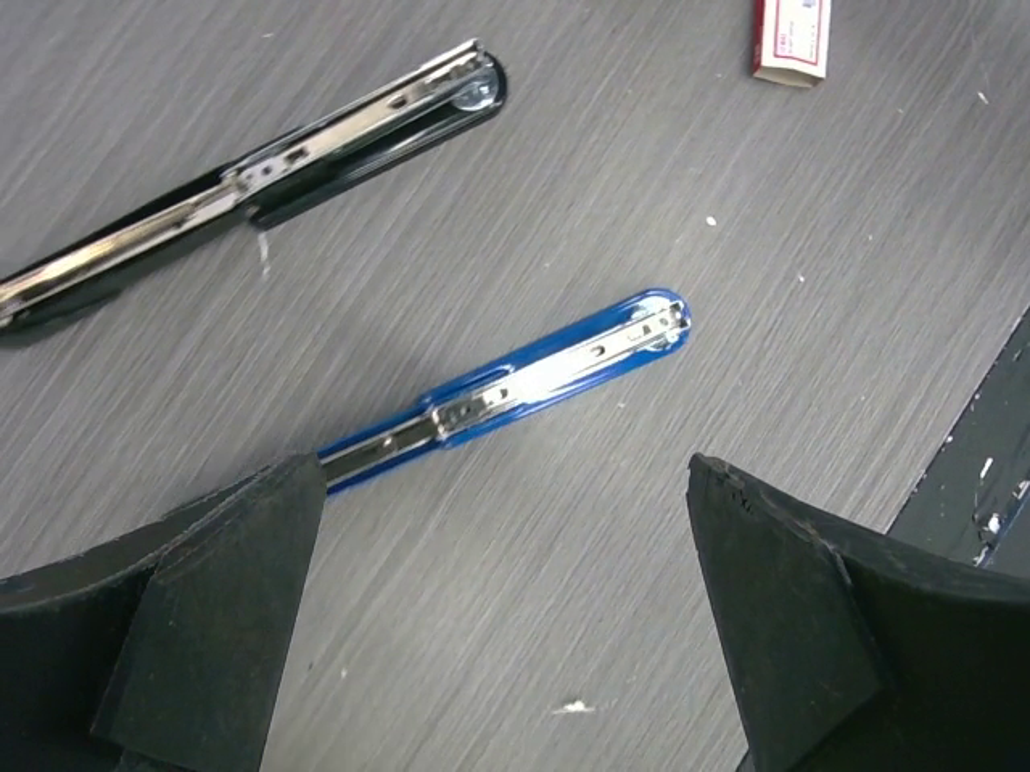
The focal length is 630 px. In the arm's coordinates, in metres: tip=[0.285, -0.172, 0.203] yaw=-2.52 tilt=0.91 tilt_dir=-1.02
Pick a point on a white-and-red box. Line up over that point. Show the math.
White-and-red box: pixel (792, 28)
Spot straight below the gripper: (475, 436)
Error right in the image ≈ 0.173 m
Error up in the image ≈ 0.221 m
Image right, in the arm's axes = (cos(yaw), sin(yaw)) = (cos(-2.52), sin(-2.52)) = (-0.813, -0.582)
Image up, in the arm's axes = (-sin(yaw), cos(yaw)) = (0.582, -0.813)
Move = error right * image right + error up * image up = 0.173 * (-0.813, -0.582) + 0.221 * (0.582, -0.813) = (-0.012, -0.280) m
Target = tip + move = (0.285, -0.172) + (-0.012, -0.280) = (0.273, -0.452) m
Length of the move = sqrt((-0.012)^2 + (-0.280)^2) = 0.280 m
Lined up already (within 0.02 m)? 0.280 >= 0.02, so no
